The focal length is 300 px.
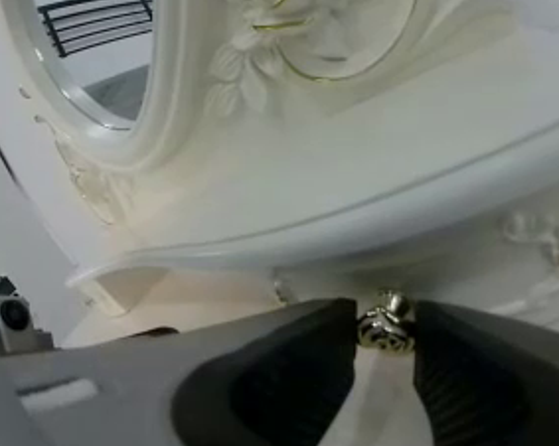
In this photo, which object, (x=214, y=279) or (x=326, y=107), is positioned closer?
(x=326, y=107)

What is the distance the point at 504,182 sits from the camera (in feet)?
0.158

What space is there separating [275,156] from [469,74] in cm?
17.1

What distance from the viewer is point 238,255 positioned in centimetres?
11.1

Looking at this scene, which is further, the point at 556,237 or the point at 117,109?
the point at 117,109

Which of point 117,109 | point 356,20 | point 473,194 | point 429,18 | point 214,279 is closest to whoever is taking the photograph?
point 473,194

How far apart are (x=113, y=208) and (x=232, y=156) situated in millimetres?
340

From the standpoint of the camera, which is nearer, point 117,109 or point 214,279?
point 214,279

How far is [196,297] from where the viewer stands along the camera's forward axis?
373 mm

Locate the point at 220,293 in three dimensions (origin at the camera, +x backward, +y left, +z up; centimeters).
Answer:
(-34.4, 6.5, -7.6)

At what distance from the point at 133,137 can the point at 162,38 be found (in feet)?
0.476

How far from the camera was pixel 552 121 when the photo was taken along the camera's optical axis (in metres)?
0.041

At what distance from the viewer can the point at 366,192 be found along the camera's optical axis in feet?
0.236

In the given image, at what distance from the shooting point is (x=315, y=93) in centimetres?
20.0

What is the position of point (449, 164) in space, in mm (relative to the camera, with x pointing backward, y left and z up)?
(-57, -37, 12)

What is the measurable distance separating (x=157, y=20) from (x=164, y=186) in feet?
0.705

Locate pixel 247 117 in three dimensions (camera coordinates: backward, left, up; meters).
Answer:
(-0.250, 0.030, 0.087)

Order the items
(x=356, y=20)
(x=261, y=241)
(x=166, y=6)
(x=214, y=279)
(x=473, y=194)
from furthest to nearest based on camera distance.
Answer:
(x=214, y=279) > (x=166, y=6) > (x=356, y=20) > (x=261, y=241) > (x=473, y=194)

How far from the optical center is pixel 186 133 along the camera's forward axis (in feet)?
0.977

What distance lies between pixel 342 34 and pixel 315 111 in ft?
0.207

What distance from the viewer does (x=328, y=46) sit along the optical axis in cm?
17.0

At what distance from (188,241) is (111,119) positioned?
0.383 meters

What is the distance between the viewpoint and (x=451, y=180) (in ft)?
0.182
